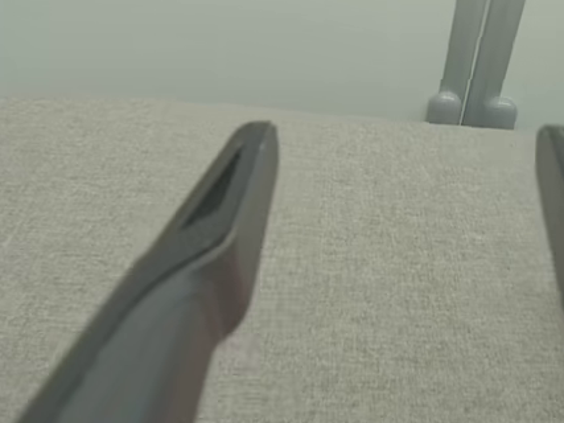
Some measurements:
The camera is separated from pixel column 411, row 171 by 37 cm.
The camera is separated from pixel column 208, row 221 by 9 cm.
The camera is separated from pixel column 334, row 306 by 29 cm.
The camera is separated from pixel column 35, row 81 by 76 cm.
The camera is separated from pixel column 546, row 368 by 26 cm.
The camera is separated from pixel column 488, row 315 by 28 cm.
